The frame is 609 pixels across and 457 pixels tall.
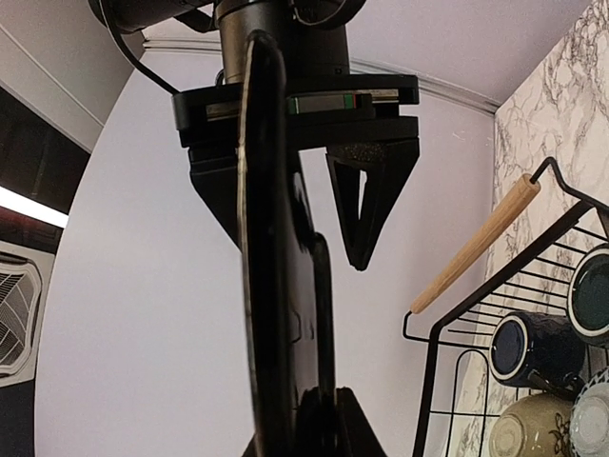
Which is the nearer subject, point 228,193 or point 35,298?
point 228,193

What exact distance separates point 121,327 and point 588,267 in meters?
0.74

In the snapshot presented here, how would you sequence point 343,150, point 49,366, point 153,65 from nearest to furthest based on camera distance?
1. point 343,150
2. point 49,366
3. point 153,65

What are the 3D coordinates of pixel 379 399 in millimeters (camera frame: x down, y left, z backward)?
(314, -131, -551)

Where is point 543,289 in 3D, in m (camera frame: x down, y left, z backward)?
(0.080, -0.339, -0.378)

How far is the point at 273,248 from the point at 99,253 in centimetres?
70.9

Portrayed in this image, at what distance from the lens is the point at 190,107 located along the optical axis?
0.326 feet

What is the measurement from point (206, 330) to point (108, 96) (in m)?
1.94

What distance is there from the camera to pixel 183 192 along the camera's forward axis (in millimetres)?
620

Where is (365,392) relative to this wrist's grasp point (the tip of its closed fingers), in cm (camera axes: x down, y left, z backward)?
(24.6, -10.4, -46.1)

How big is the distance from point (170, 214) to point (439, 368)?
2.031ft

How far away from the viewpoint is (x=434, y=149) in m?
0.66

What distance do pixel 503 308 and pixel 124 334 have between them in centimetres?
72.3

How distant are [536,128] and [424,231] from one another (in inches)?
11.92

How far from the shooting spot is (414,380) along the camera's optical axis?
557mm

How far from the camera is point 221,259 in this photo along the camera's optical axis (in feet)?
1.95

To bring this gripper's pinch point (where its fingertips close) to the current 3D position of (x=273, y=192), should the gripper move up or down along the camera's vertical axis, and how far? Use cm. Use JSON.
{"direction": "up", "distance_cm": 6.0}

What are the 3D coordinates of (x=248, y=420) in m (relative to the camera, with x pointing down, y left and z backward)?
(0.352, 0.118, -0.534)

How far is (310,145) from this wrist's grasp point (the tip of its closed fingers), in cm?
9.0

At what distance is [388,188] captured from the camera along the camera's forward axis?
0.481ft

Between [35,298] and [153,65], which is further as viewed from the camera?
[35,298]

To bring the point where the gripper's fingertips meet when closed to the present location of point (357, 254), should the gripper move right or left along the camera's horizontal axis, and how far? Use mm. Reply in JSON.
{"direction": "right", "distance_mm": 25}

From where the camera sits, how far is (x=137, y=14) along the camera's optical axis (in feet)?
0.40

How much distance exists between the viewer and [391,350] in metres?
0.57

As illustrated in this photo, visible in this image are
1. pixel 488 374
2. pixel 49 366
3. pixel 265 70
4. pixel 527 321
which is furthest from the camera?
pixel 49 366

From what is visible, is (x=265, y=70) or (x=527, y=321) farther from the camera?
(x=527, y=321)

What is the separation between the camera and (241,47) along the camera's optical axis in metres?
0.11
